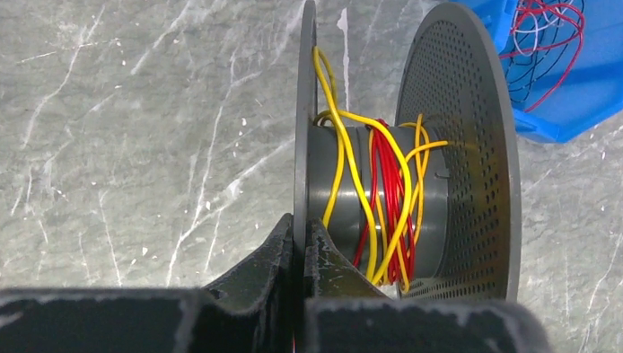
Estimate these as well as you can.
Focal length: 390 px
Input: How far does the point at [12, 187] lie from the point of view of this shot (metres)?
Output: Approximately 0.317 m.
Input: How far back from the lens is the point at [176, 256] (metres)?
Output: Approximately 0.353 m.
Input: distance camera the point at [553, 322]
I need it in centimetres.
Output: Approximately 47.1 cm.
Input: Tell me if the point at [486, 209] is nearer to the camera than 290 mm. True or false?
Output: True.
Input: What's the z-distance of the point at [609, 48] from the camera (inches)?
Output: Approximately 13.9 in.
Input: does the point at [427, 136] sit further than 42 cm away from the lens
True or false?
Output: False.
